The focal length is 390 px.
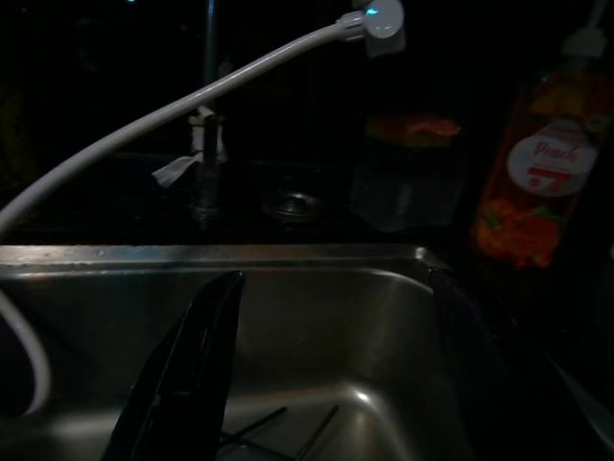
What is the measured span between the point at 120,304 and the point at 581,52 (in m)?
0.522

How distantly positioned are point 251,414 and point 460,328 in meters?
0.451

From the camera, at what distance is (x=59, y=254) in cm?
37.1

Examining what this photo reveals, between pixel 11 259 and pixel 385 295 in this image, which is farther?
pixel 385 295

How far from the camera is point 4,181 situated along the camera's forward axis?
1.176 feet

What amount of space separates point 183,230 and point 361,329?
24.4cm

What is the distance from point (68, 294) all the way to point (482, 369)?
0.400m

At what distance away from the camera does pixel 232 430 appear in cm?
45.7

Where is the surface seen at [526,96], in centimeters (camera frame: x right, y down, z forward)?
(22.5, -13.3, 39.1)

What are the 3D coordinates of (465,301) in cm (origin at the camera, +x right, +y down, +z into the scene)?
(3.6, 1.7, 8.7)

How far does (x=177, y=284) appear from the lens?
40.3cm

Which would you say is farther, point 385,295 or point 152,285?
point 385,295

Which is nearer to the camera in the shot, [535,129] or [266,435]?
[535,129]

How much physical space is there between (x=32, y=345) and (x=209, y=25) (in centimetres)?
32.8

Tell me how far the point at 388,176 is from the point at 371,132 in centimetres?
5.8

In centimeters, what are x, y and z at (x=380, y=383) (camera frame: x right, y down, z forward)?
(9.3, 19.9, 48.6)

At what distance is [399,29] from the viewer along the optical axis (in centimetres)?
29.2

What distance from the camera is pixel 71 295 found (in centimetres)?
37.4

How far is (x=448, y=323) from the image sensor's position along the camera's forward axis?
95 mm

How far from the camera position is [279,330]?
0.458m

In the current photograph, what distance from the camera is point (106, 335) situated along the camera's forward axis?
401mm
